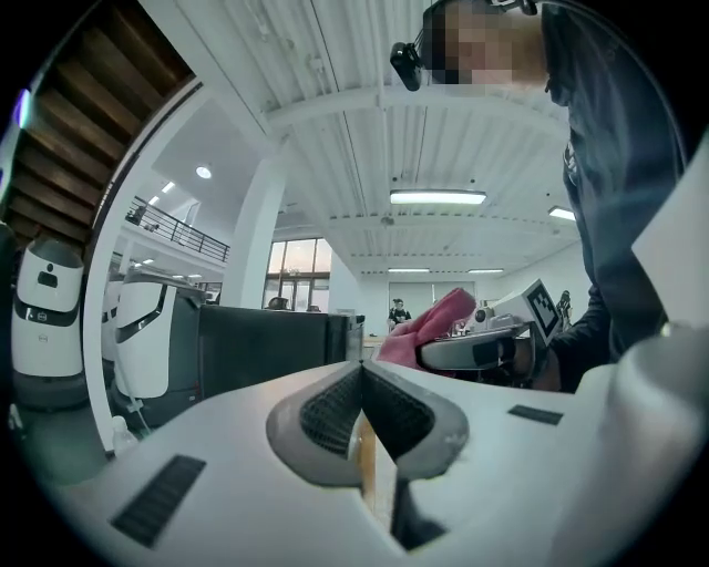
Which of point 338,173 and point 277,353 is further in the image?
point 338,173

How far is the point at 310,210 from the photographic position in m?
2.319

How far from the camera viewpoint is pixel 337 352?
293 mm

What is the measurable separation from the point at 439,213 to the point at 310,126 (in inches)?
90.00

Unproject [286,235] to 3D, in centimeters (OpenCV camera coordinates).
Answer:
(-317.0, -198.5, 700.7)

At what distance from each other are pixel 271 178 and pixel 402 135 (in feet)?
4.377

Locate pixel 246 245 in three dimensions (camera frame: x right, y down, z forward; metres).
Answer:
(-0.830, -0.258, 1.108)

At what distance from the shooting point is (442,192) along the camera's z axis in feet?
5.462

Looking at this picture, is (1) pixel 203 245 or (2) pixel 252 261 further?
(1) pixel 203 245

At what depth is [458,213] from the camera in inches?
98.66

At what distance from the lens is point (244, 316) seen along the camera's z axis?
316 millimetres

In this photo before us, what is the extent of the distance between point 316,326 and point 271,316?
96mm

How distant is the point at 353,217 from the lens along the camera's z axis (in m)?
2.857

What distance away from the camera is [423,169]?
1753 mm

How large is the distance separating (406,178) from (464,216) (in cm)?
141.3

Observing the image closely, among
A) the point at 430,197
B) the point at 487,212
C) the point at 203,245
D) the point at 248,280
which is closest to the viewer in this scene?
the point at 248,280

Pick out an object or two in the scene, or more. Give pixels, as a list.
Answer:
- cloth [425, 328]

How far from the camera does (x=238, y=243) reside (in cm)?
113.5
